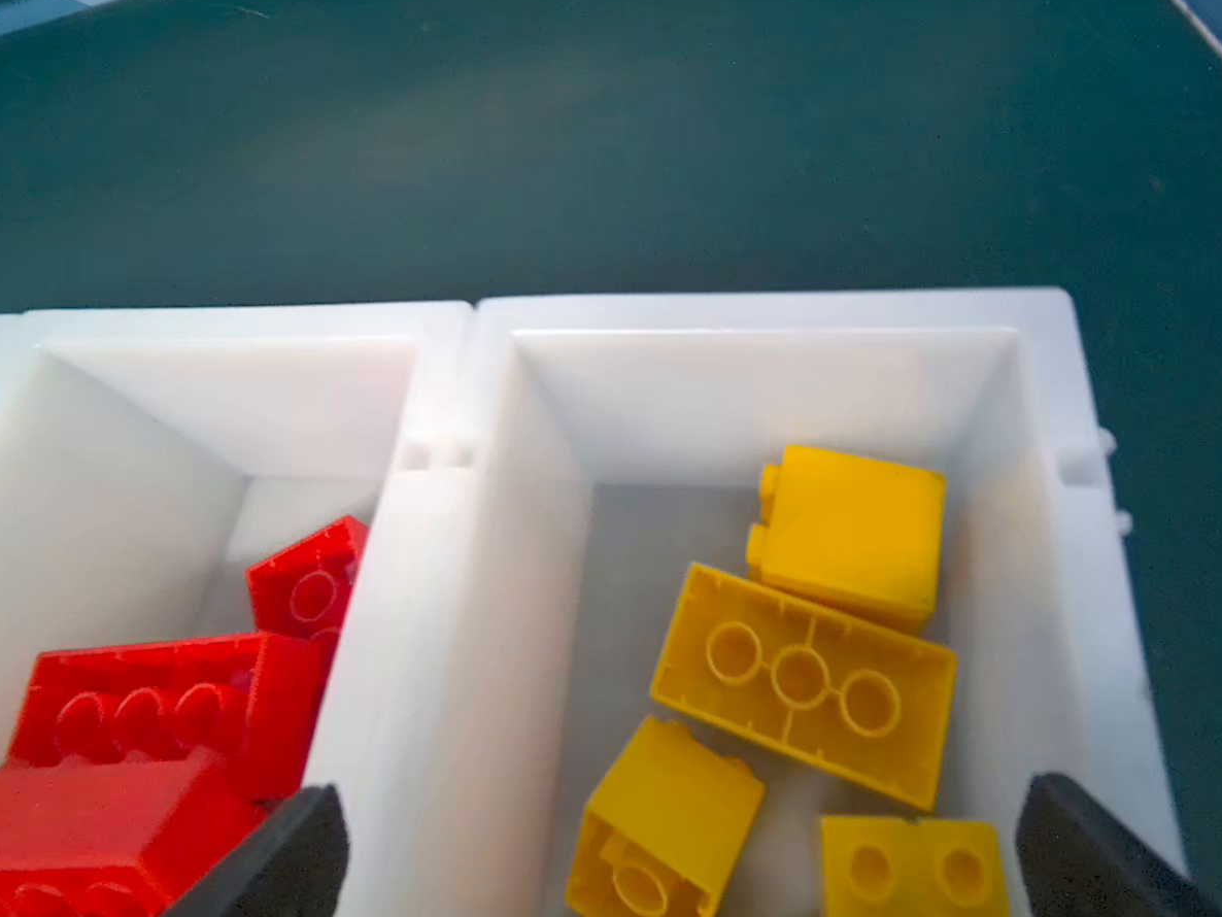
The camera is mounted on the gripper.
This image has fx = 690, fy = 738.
When the yellow brick near (774, 667) and the red lego near (32, 864) are slid together sideways, which edge of the red lego near (32, 864) makes contact, left or right?
(1) right
(2) left
-> 1
Does the right side of the frame lie nearer to the red lego near (32, 864) than the left side does?
(1) yes
(2) no
-> 2
Cropping away the upper part of the picture bit by bit, which of the red lego near (32, 864) or the yellow brick near (774, 667) is the last to remain?
(1) the yellow brick
(2) the red lego
-> 2
